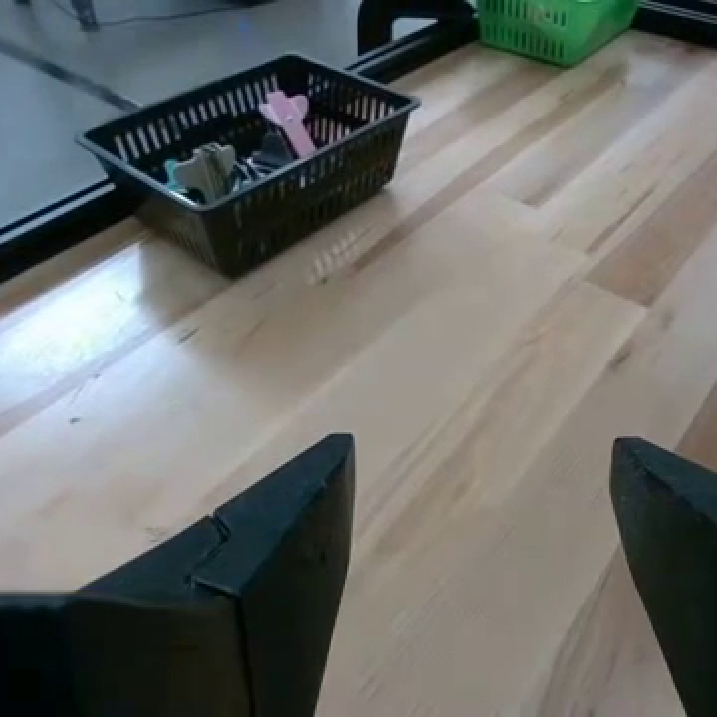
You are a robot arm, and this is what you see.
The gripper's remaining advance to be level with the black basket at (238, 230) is 22 cm.
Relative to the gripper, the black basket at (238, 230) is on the left.
